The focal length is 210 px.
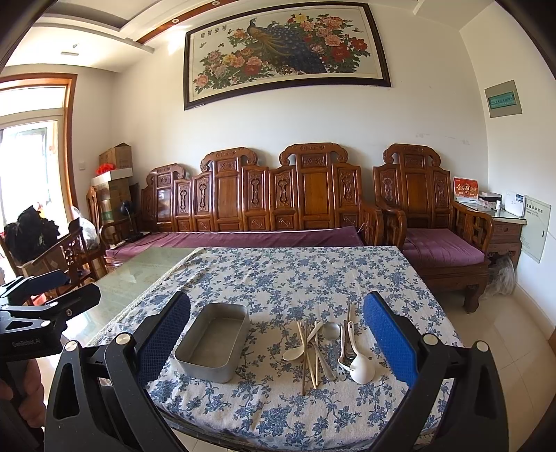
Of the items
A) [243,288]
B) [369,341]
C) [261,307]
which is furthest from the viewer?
[243,288]

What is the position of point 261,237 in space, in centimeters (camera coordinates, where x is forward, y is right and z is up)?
(150.8, -11.0, -1.8)

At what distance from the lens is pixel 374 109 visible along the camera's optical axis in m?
1.344

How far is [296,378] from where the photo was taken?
13.87 inches

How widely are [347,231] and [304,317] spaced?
1030 millimetres

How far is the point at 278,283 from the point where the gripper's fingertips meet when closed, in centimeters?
59.1

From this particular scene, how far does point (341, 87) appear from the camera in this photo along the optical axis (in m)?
1.344

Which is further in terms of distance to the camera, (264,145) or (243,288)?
(264,145)

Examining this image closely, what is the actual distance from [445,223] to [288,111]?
1543 millimetres

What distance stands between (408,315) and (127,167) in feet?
8.662

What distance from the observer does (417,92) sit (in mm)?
1185

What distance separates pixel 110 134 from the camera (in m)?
1.875

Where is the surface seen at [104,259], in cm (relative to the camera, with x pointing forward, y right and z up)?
(150.2, -160.0, -23.0)

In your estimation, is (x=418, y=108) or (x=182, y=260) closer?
(x=182, y=260)

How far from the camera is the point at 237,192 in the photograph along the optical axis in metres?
1.698

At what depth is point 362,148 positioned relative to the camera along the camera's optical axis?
146.6 cm

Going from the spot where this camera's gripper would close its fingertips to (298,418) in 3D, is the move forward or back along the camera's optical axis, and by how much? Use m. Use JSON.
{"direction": "forward", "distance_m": 0.134}

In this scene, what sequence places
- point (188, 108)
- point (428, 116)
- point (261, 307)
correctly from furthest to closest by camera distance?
point (188, 108)
point (428, 116)
point (261, 307)

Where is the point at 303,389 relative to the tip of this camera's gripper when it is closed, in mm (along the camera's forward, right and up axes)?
(192, 48, -253)

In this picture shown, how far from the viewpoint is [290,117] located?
151.6cm

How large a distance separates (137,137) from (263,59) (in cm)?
155.7

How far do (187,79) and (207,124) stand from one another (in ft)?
1.877

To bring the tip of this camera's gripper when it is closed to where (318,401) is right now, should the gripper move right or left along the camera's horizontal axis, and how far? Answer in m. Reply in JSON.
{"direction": "right", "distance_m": 0.073}

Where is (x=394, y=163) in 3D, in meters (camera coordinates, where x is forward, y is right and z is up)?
(1.405, 0.909, 0.545)

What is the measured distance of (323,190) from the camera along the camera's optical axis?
60.94 inches

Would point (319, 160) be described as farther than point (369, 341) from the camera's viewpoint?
Yes

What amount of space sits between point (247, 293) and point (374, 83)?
1.741 m
